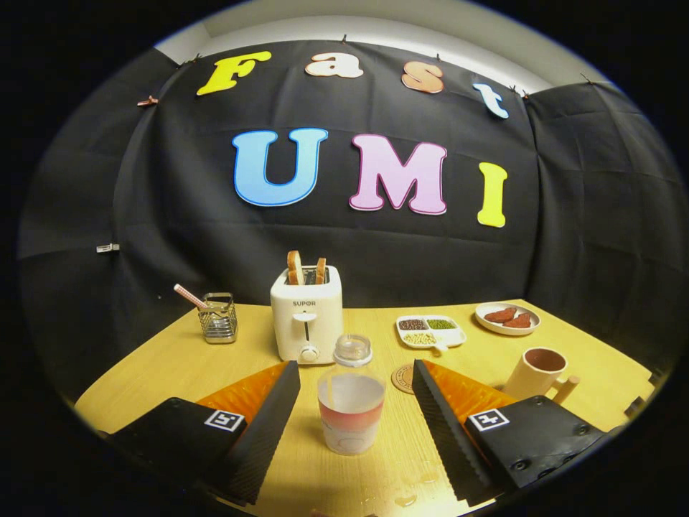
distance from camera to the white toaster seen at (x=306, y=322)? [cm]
35 cm.

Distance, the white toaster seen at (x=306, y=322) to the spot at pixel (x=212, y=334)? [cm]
24 cm.

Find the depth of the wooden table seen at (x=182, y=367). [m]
0.32 m.

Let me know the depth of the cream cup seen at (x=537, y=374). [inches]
8 in.

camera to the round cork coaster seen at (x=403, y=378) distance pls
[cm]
33 cm.

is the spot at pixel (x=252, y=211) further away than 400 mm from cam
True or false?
True.

